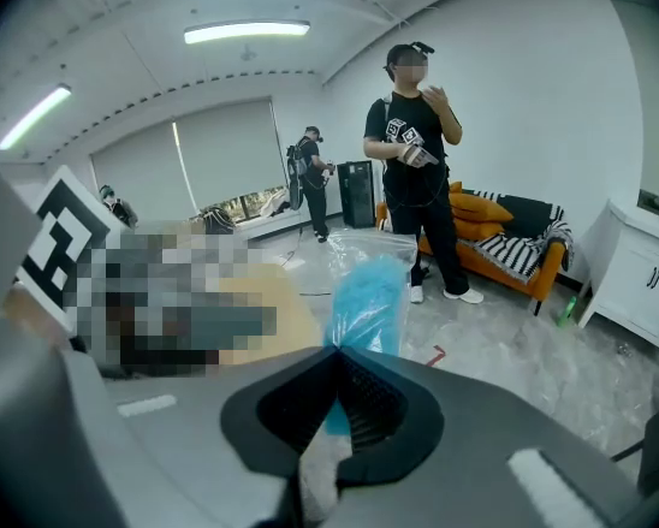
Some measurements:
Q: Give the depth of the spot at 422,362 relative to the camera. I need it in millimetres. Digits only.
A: 823
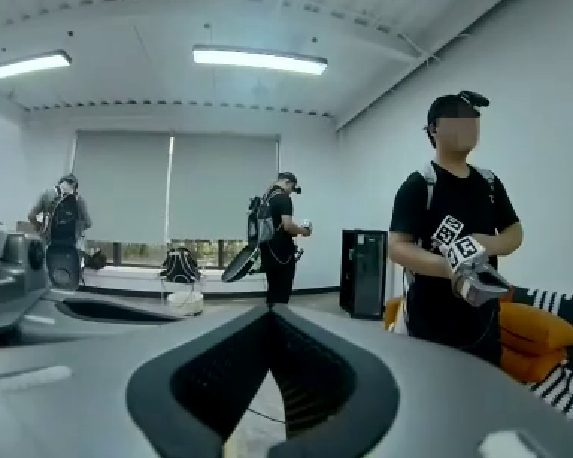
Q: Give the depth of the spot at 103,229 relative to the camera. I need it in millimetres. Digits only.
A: 2843
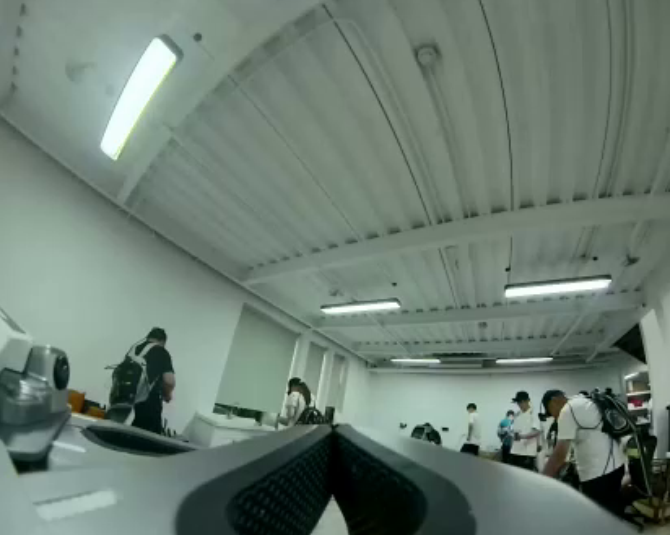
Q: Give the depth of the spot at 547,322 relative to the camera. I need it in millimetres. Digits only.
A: 3287
